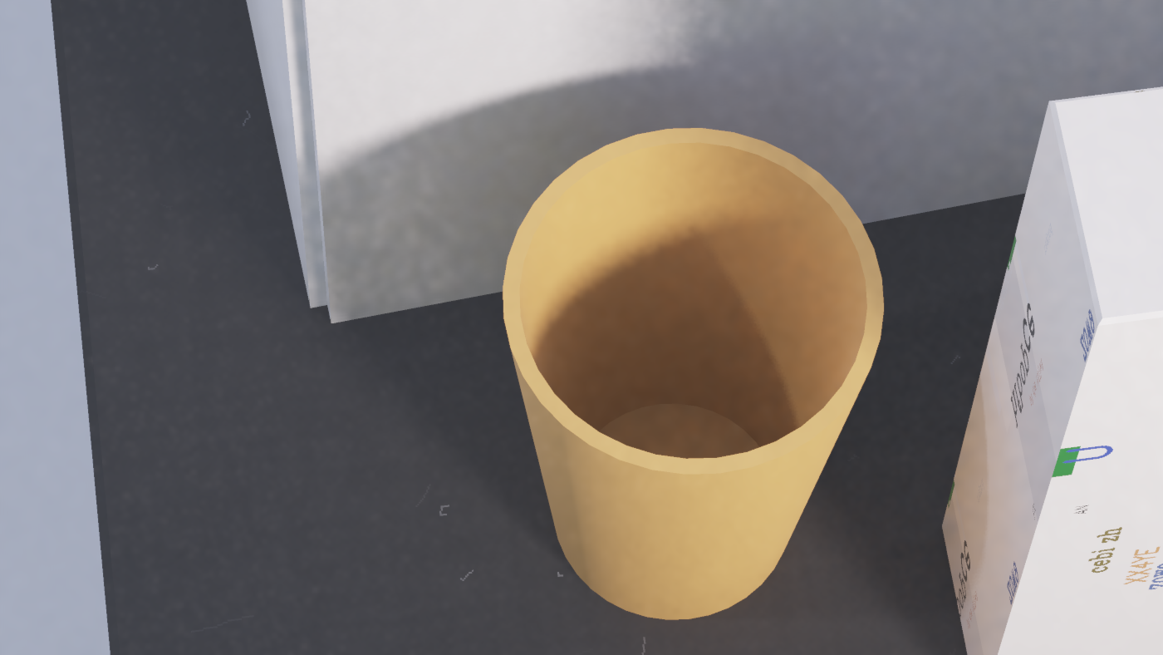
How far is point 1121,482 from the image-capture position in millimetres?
753

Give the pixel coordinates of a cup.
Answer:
[687,358]

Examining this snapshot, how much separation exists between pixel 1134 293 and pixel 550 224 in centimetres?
14.0

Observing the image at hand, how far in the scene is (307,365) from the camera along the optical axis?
2.905 feet

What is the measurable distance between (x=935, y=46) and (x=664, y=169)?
66 millimetres

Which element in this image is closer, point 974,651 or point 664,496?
point 664,496

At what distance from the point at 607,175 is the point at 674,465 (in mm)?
60

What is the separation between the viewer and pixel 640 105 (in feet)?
2.722

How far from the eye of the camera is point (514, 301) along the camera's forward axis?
78.2 cm

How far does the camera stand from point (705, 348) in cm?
85.9

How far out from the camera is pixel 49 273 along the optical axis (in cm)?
168.7

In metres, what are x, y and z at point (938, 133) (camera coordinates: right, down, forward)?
(0.071, -0.039, 0.869)

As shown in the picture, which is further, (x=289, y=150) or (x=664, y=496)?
(x=289, y=150)

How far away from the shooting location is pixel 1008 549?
2.620ft

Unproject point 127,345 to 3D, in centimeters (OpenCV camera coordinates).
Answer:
(-9.2, 0.4, 88.7)

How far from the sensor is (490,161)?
83.8 cm

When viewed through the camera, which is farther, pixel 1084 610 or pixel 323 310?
pixel 323 310

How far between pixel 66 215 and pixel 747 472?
956mm
